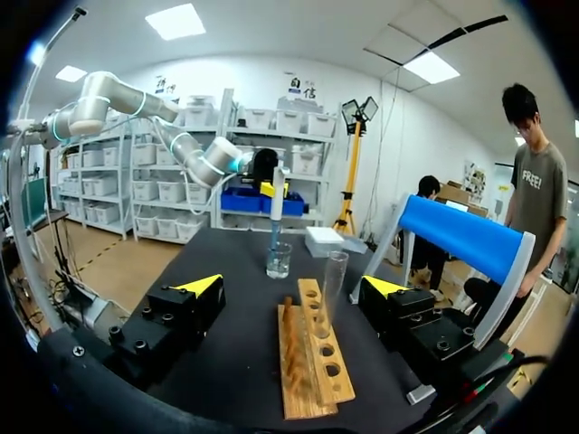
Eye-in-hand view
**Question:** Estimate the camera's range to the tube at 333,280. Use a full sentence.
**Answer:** Along the camera's viewing axis, the tube at 333,280 is 0.18m out.

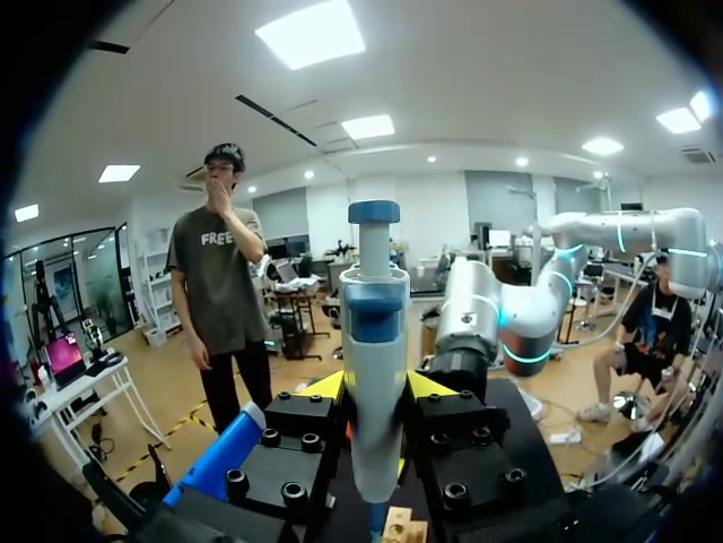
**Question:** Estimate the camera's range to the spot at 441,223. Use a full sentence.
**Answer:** Along the camera's viewing axis, the spot at 441,223 is 4.98m out.

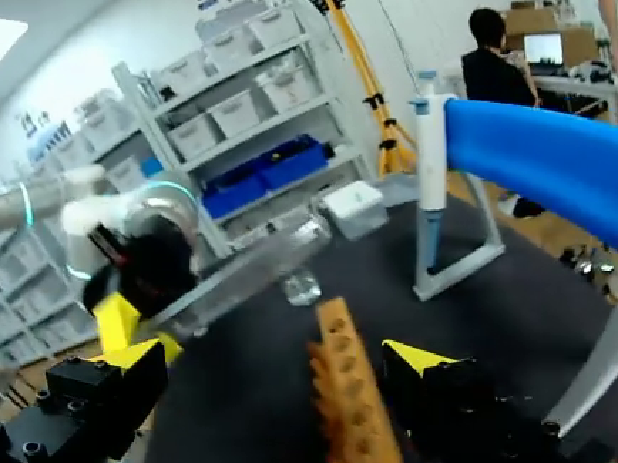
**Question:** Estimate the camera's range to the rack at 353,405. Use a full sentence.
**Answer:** Along the camera's viewing axis, the rack at 353,405 is 0.24m out.

